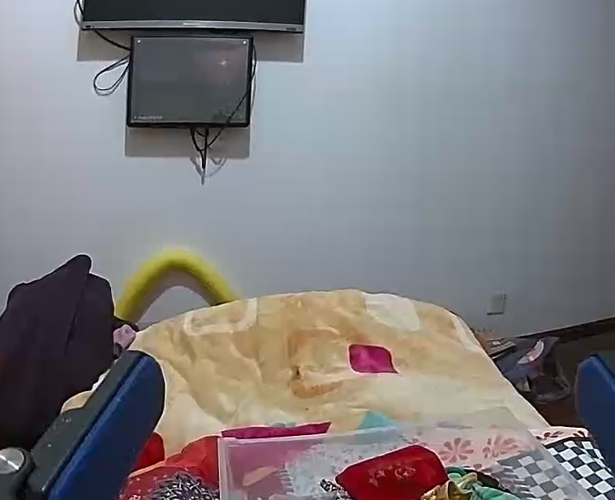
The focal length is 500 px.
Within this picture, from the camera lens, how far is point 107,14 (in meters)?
1.355

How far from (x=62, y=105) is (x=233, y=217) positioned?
701 mm

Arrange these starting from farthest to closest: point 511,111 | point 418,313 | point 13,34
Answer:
point 511,111 > point 13,34 > point 418,313

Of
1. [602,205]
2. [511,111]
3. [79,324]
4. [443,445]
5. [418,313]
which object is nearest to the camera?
[443,445]

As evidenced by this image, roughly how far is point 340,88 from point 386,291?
0.767m

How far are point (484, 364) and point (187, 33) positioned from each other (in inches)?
50.09

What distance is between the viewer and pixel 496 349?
5.358 feet

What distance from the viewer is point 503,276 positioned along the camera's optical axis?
1986 millimetres

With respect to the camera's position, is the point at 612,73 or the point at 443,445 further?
the point at 612,73

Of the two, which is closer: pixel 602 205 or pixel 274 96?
pixel 274 96

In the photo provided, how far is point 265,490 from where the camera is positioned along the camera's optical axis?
15.69 inches

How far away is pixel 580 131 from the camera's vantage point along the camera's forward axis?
6.288 ft

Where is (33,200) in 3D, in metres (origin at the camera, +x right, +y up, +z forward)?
(-0.931, 0.149, 1.500)

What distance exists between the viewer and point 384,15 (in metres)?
1.618

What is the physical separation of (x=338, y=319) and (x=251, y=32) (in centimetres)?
103.4

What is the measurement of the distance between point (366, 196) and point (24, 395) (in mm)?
1312

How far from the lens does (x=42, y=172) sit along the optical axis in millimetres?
1488

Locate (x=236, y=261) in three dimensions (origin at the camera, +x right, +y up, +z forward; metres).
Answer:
(-0.245, -0.041, 1.713)

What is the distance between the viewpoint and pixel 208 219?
1656 millimetres

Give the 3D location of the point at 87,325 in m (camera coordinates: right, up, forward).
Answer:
(-0.440, -0.154, 0.919)

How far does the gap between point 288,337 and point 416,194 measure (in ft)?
3.427

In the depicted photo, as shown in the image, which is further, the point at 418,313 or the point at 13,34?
the point at 13,34

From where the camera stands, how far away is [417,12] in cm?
163.9
